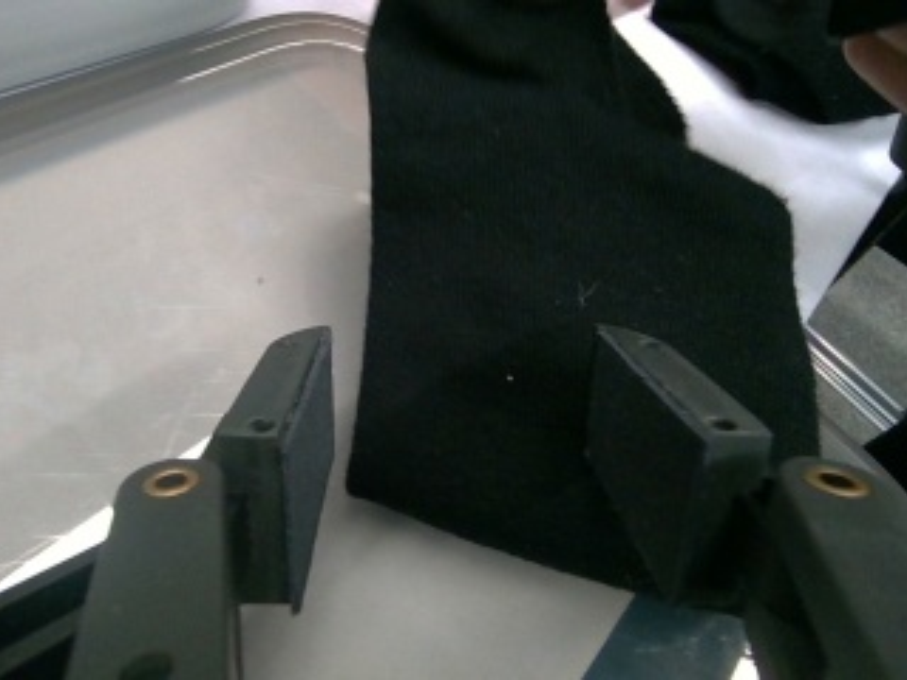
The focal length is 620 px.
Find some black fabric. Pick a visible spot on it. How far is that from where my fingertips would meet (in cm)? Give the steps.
Where the fingertips would meet: pixel (450, 381), depth ≈ 11.4 cm
Black fabric: pixel (556, 222), depth ≈ 12.4 cm
Ahead = object depth − fingertip depth = 12.4 − 11.4 = 1.0 cm
Right of the fingertips ≈ 2.3 cm
Down from the fingertips ≈ -3.1 cm
Distance = √(ahead² + right² + down²) = √(1.0² + 2.3² + (-3.1)²) = 4.0 cm
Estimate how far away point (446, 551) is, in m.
0.12
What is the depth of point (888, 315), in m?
1.30
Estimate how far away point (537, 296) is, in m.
0.12
